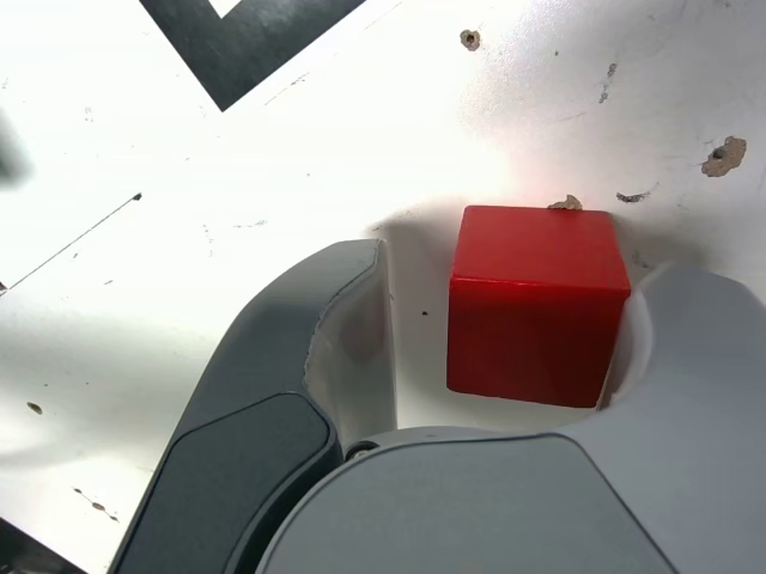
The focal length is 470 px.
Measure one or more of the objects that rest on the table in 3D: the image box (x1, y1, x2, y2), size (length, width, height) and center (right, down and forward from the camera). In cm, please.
red cube: [448, 206, 631, 408], [3.9, 3.5, 4.4], [4.0, 0.2, 12.9] cm

